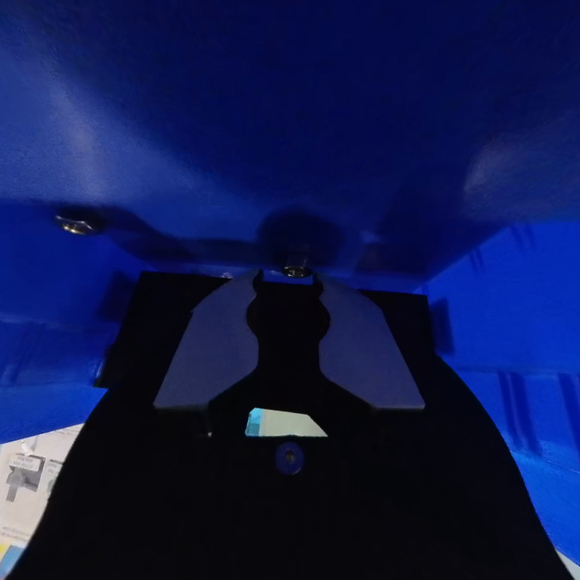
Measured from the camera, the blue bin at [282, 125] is 5.8cm away.
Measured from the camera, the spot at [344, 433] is 5.5cm away.
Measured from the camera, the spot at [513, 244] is 8.3cm away.
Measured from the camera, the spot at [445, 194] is 7.2cm away.
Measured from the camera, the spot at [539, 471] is 7.6cm away.
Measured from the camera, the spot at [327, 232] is 9.9cm away.
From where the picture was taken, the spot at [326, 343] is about 8.0cm away.
